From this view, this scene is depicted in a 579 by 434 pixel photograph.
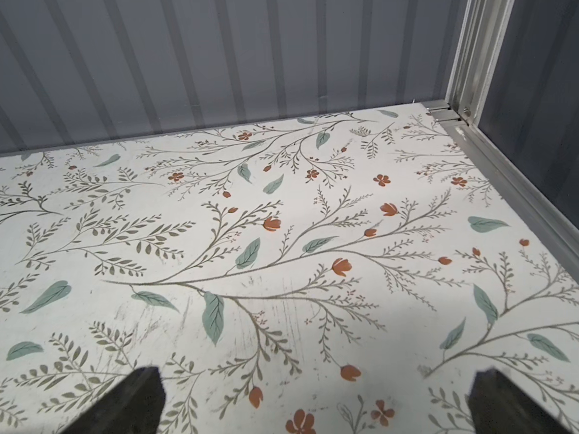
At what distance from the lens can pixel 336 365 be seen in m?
0.210

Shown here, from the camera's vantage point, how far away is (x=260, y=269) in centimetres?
26.6

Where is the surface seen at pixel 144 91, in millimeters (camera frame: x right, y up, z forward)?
(-177, 146, 419)

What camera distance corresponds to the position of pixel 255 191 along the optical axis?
32.8 centimetres

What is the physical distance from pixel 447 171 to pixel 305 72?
0.699 ft

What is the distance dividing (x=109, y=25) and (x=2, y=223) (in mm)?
213

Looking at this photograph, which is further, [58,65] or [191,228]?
[58,65]

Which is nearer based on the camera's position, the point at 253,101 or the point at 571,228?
the point at 571,228

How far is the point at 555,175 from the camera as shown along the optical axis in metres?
0.317

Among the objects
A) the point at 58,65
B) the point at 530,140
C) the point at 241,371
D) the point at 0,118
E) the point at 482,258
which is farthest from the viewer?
the point at 0,118

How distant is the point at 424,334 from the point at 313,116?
1.057 feet

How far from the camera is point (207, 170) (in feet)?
1.176

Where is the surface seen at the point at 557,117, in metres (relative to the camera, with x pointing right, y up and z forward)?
(0.274, 0.095, 0.308)

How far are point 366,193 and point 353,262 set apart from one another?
0.079 meters

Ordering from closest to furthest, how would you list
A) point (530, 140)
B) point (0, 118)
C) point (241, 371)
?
point (241, 371) → point (530, 140) → point (0, 118)

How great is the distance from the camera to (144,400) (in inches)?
3.65

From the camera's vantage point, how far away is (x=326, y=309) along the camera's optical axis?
0.774 feet

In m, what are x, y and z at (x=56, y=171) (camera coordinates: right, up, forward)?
(-0.249, 0.047, 0.380)

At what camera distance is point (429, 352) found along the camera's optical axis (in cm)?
20.8

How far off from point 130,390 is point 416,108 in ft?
1.374

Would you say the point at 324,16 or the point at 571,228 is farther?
the point at 324,16

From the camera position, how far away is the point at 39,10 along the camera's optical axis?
35.7cm

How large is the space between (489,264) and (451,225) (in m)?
0.044
